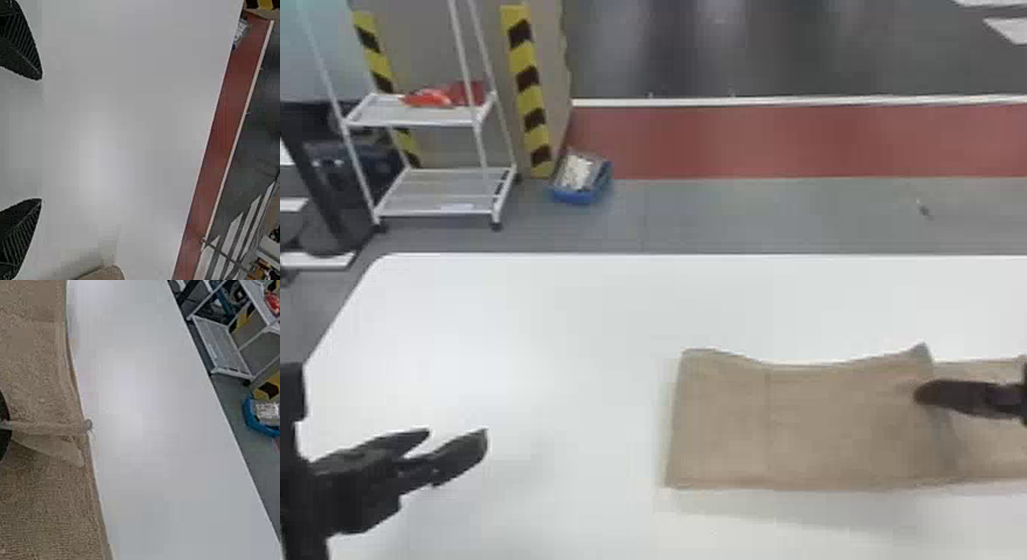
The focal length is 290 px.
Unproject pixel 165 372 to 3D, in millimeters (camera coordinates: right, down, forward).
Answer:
(37, -71, 448)

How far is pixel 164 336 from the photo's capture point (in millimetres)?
502

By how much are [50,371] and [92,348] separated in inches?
3.95

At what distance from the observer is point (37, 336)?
325mm

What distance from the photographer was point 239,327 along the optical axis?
2.462 metres

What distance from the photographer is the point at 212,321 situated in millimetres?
2604

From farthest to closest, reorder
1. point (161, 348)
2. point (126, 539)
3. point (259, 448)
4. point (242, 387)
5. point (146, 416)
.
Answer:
1. point (242, 387)
2. point (259, 448)
3. point (161, 348)
4. point (146, 416)
5. point (126, 539)

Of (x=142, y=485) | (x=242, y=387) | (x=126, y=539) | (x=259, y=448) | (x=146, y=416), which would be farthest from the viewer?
(x=242, y=387)

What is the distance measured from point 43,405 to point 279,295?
237.6cm

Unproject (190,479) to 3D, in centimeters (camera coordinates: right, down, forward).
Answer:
(5.9, 7.1, 35.8)

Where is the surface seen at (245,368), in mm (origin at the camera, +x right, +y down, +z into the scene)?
(778, -383, 2286)

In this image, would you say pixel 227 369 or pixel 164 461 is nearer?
pixel 164 461

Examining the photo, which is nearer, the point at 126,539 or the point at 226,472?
the point at 126,539

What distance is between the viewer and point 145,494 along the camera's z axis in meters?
0.314

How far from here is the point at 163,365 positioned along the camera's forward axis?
1.492ft

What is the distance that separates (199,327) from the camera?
226.9 centimetres

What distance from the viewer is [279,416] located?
2.013m

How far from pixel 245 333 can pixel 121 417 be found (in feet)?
7.660

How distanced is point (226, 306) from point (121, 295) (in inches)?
93.30

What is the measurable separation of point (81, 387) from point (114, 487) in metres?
0.126

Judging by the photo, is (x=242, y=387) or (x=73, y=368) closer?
(x=73, y=368)

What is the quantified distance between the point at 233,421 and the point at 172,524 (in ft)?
5.811

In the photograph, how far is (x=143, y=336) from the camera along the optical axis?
0.472 meters
